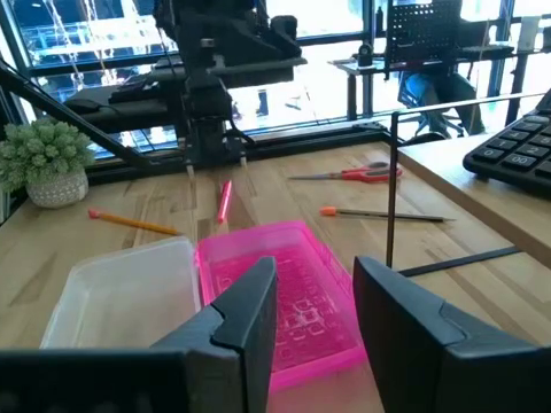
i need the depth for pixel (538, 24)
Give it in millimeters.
2816 millimeters
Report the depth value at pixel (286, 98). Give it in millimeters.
3326 millimeters
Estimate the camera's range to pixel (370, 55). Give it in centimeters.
286.9 centimeters
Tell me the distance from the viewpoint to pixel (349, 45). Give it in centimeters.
326.0 centimeters
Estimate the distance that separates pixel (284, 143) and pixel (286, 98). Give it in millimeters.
2634 millimeters
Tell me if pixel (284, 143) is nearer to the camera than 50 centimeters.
no
